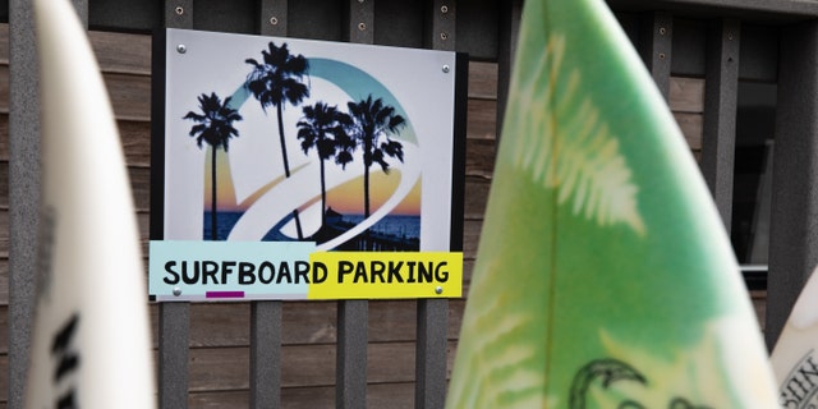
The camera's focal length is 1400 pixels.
- 1.3m wide hole, the printed sign panel at (303, 155) pass or not
(Y/N)
- Y
- Could you tell me how long the yellow banner sign at (386, 275) is in the real world? Tell me briefly.
- Roughly 0.28m.
- distance camera the yellow banner sign at (386, 275)
Tell me briefly.
- Close to 2.75m.
- i need the depth for the printed sign panel at (303, 155)
Tell me briefly.
- 2.68m, roughly.
